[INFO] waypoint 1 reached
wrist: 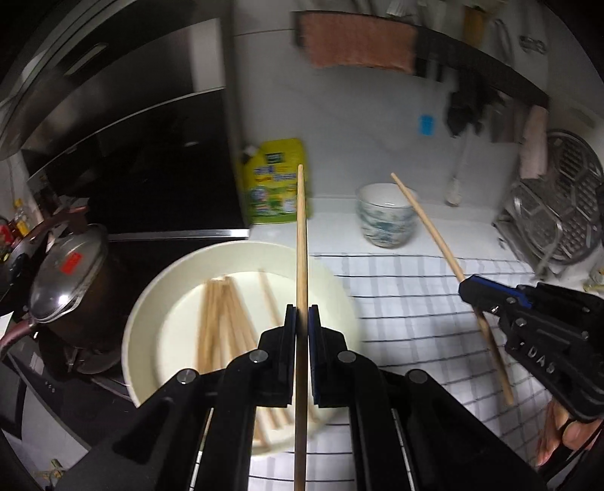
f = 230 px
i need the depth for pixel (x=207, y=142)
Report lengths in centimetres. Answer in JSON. {"result_cm": 34.1}
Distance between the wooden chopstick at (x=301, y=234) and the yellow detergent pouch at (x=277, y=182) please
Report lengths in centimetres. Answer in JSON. {"result_cm": 33.7}
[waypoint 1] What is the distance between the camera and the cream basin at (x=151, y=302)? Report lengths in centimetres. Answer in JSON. {"result_cm": 27.2}
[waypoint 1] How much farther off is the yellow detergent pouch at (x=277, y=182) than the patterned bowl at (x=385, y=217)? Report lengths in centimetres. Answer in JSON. {"result_cm": 9.0}
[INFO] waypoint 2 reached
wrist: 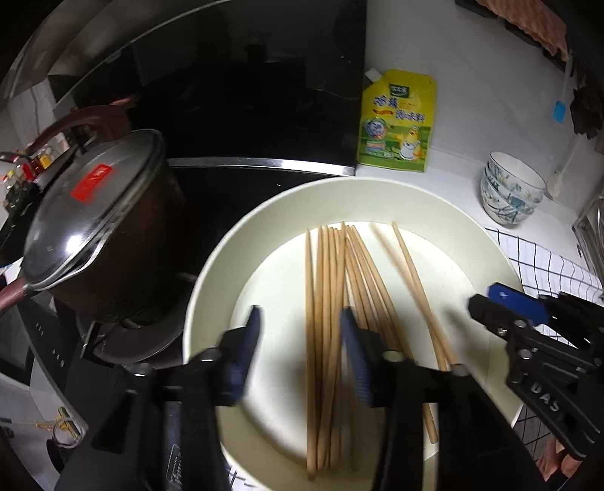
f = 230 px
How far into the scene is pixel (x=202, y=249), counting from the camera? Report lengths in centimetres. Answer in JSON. {"result_cm": 25.1}
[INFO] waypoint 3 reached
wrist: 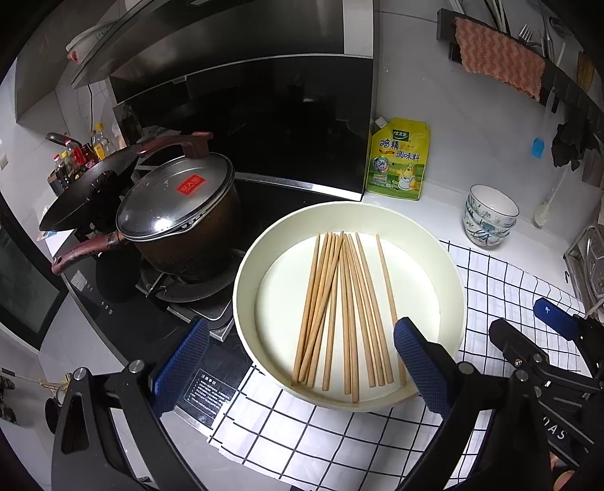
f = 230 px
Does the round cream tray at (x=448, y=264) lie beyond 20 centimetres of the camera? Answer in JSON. {"result": true}
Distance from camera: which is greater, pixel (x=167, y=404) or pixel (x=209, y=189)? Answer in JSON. {"result": "pixel (x=209, y=189)"}
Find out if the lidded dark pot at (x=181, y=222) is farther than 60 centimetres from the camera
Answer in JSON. {"result": false}
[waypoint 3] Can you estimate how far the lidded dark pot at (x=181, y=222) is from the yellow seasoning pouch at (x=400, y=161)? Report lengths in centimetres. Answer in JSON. {"result_cm": 42.8}
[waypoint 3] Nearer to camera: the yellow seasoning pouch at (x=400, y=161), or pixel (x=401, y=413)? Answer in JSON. {"result": "pixel (x=401, y=413)"}
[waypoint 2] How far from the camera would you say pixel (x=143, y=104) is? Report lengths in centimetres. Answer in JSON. {"result_cm": 30.2}
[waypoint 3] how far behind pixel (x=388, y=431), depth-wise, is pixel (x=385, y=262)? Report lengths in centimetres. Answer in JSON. {"result_cm": 13.3}
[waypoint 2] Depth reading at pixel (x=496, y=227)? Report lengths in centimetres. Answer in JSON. {"result_cm": 28.4}
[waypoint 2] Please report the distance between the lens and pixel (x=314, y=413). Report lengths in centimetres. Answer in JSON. {"result_cm": 15.0}
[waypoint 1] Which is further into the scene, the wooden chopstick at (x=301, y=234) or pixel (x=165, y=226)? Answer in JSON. {"result": "pixel (x=165, y=226)"}
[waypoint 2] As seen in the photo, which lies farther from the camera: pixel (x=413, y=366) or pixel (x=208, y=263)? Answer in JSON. {"result": "pixel (x=208, y=263)"}
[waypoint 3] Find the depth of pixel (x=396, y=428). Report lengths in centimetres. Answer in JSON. {"result_cm": 20.9}
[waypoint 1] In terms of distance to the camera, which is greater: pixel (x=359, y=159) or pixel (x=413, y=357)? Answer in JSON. {"result": "pixel (x=359, y=159)"}
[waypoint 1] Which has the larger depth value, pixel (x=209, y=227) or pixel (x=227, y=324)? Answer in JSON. {"result": "pixel (x=209, y=227)"}
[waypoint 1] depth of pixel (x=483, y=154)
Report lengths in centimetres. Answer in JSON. {"result_cm": 38.3}
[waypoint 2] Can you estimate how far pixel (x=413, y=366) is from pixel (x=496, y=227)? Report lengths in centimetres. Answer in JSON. {"result_cm": 36.7}
